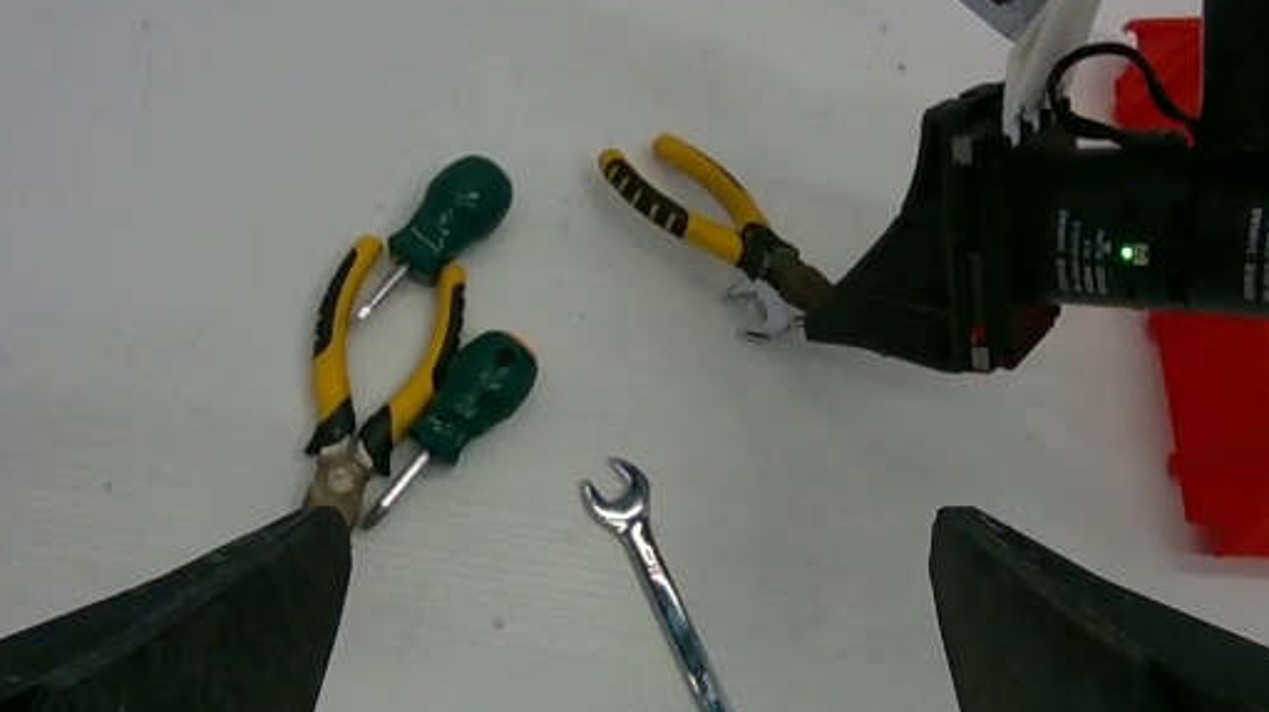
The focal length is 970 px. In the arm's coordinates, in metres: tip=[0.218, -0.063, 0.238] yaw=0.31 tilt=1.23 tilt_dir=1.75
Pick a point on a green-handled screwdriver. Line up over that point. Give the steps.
Green-handled screwdriver: pixel (465, 202)
Spot straight below the gripper: (434, 660)
Error right in the image ≈ -0.004 m
Error up in the image ≈ 0.186 m
Image right, in the arm's axes = (cos(yaw), sin(yaw)) = (cos(0.31), sin(0.31)) = (0.952, 0.305)
Image up, in the arm's axes = (-sin(yaw), cos(yaw)) = (-0.305, 0.952)
Move = error right × image right + error up × image up = -0.004 × (0.952, 0.305) + 0.186 × (-0.305, 0.952) = (-0.061, 0.176) m
Target = tip + move = (0.218, -0.063) + (-0.061, 0.176) = (0.157, 0.113) m
Length of the move = √((-0.061)² + 0.176²) = 0.186 m
Lined up before the move (within 0.02 m)? 0.186 ≥ 0.02, so no
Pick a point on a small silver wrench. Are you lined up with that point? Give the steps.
Small silver wrench: pixel (627, 517)
Spot straight below the gripper: (434, 660)
Error right in the image ≈ 0.076 m
Error up in the image ≈ 0.063 m
Image right, in the arm's axes = (cos(yaw), sin(yaw)) = (cos(0.31), sin(0.31)) = (0.952, 0.305)
Image up, in the arm's axes = (-sin(yaw), cos(yaw)) = (-0.305, 0.952)
Move = error right × image right + error up × image up = 0.076 × (0.952, 0.305) + 0.063 × (-0.305, 0.952) = (0.053, 0.083) m
Target = tip + move = (0.218, -0.063) + (0.053, 0.083) = (0.271, 0.020) m
Length of the move = √(0.053² + 0.083²) = 0.098 m
Lined up (within 0.02 m)? 0.098 ≥ 0.02, so no
